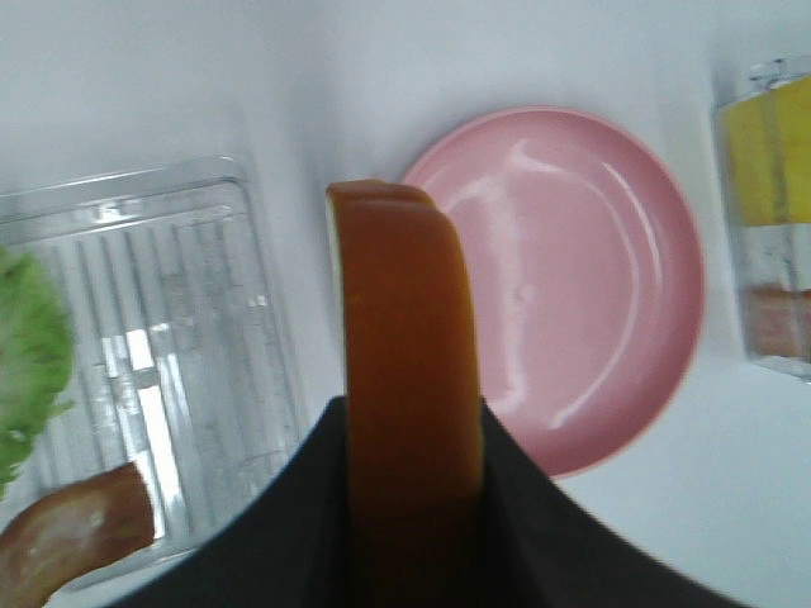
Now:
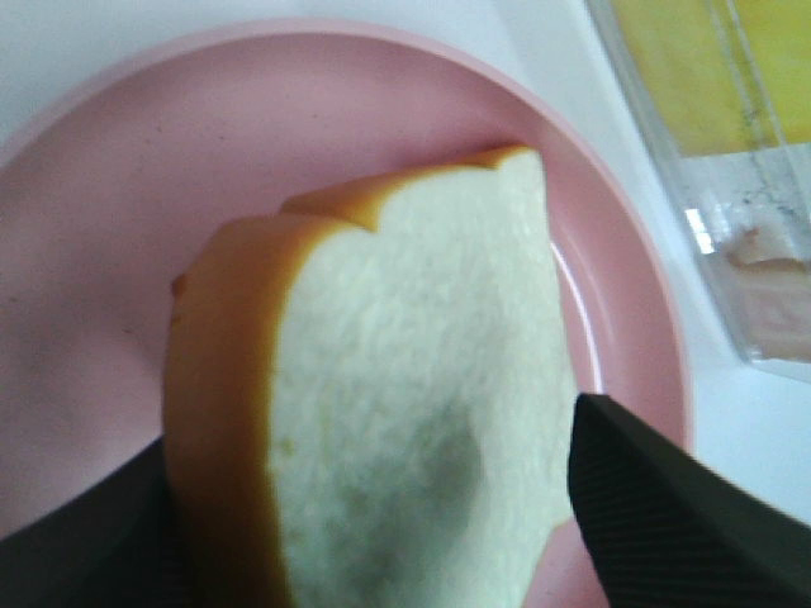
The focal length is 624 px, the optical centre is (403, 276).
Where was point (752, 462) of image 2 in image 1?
[740, 421]
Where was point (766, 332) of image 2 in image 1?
[764, 338]
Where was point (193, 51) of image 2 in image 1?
[525, 107]
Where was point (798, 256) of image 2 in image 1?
[785, 287]
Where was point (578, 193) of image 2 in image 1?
[669, 216]
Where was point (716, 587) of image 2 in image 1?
on the gripper
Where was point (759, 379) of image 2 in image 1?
[759, 375]
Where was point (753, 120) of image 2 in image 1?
[773, 208]
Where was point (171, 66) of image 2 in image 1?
[515, 111]
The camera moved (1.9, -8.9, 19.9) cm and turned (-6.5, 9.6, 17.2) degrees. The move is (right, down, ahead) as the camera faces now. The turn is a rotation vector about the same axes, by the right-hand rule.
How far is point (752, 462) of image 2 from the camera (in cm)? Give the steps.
In image 1: (740, 421)
Lens distortion: small
With the camera's turn undone = (740, 421) rotated by (6.5, -9.6, -17.2) degrees = (628, 259)
Parallax in y = 259 - 462 = -203 px
Pixels from centre = 259 - 276 = -17 px
Depth = (focal length · move down - pixels from centre · move ahead) / parallax = (624 · (-8.9) - (-17) · 19.9) / (-203) = (-5553.6 - (-338.3)) / (-203) = -5215.3 / (-203) = 25.7 cm
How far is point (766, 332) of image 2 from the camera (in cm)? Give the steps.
In image 1: (764, 338)
Lens distortion: small
With the camera's turn undone = (764, 338) rotated by (6.5, -9.6, -17.2) degrees = (630, 179)
Parallax in y = 179 - 332 = -153 px
Pixels from centre = 179 - 276 = -97 px
Depth = (focal length · move down - pixels from centre · move ahead) / parallax = (624 · (-8.9) - (-97) · 19.9) / (-153) = (-5553.6 - (-1930.3)) / (-153) = -3623.3 / (-153) = 23.7 cm
